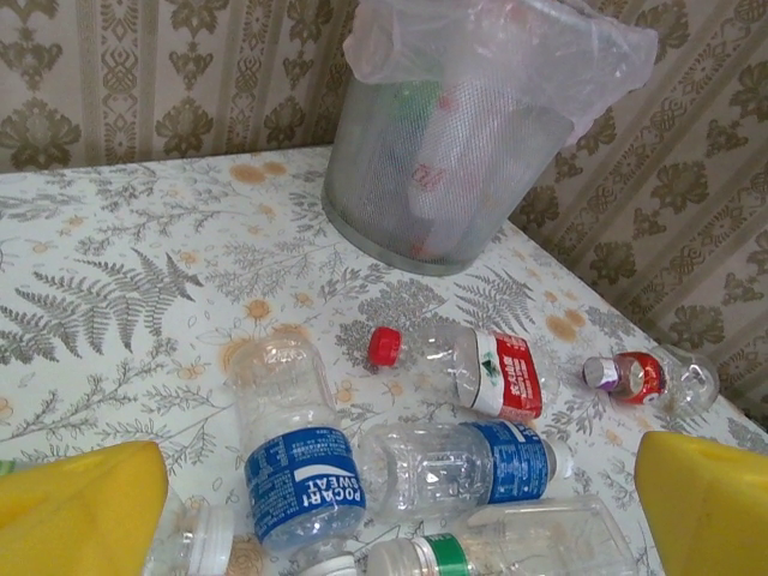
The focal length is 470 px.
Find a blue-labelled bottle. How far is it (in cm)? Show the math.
Location: (305, 491)
Opposite edges: (245, 467), (351, 449)
Apparent span = √((351 - 245)² + (467 - 449)²) = 108 px
Physical span ≈ 6.1 cm
Depth = focal length · physical span / apparent span = 470 · 6.1 / 108 = 26.5 cm
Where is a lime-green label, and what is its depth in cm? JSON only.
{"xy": [447, 549], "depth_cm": 26.5}
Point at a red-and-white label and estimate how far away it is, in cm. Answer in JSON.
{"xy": [508, 395], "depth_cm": 39.1}
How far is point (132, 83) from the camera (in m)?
0.45
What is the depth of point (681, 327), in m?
0.66
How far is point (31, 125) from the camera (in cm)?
41.4
